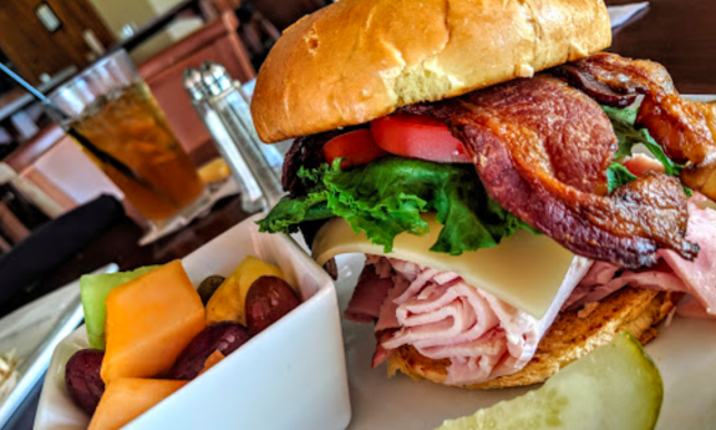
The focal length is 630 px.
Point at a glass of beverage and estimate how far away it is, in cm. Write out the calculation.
Pixel: (130, 138)
Opposite edges: (82, 72), (184, 213)
Apparent span = sqrt((184 - 82)^2 + (213 - 72)^2) = 174 px
Actual span: about 13.1 cm
Depth = focal length * actual span / apparent span = 630 * 13.1 / 174 = 47.4 cm
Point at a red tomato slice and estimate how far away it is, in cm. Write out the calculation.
Pixel: (419, 138)
Opposite edges: (370, 125), (471, 158)
Apparent span = sqrt((471 - 370)^2 + (158 - 125)^2) = 106 px
Actual span: about 3.6 cm
Depth = focal length * actual span / apparent span = 630 * 3.6 / 106 = 21.4 cm
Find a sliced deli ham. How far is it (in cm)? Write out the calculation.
Pixel: (461, 320)
Opposite edges: (349, 308), (546, 330)
Apparent span = sqrt((546 - 349)^2 + (330 - 308)^2) = 198 px
Actual span: about 7.1 cm
Depth = focal length * actual span / apparent span = 630 * 7.1 / 198 = 22.6 cm
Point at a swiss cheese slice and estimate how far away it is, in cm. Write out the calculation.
Pixel: (482, 269)
Opposite edges: (318, 234), (564, 277)
Apparent span = sqrt((564 - 318)^2 + (277 - 234)^2) = 250 px
Actual span: about 8.2 cm
Depth = focal length * actual span / apparent span = 630 * 8.2 / 250 = 20.7 cm
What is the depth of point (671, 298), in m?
0.221
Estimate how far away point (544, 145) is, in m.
0.190
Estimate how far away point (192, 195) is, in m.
0.500
